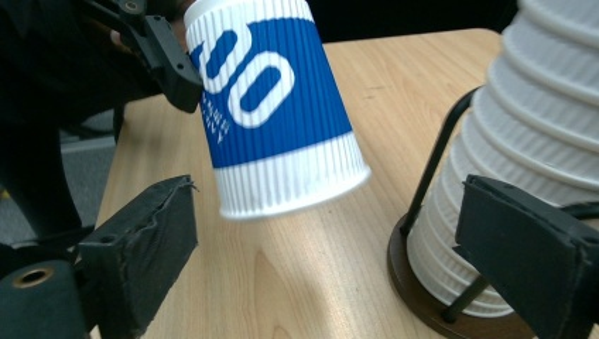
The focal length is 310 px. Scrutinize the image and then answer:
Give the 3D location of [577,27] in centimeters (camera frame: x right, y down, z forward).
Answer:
(8.3, -4.2, 9.2)

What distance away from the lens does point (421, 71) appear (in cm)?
43.9

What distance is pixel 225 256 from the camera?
23.2 cm

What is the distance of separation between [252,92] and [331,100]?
0.110 feet

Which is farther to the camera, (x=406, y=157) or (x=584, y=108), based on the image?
(x=406, y=157)

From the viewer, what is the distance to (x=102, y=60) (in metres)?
0.235

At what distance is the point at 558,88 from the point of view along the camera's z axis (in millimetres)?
98

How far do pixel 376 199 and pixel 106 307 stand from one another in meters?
0.238

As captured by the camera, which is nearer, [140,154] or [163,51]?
[163,51]

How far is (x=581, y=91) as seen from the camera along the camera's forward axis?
0.093 m

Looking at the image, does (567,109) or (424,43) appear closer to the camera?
(567,109)

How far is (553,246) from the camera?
2.41 inches

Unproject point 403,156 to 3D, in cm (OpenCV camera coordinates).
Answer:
(10.6, -1.3, 31.2)

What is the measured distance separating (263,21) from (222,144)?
0.052 metres

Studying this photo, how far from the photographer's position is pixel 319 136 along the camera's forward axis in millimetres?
125

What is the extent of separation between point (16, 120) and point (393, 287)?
370 millimetres

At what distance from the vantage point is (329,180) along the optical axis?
0.410 feet
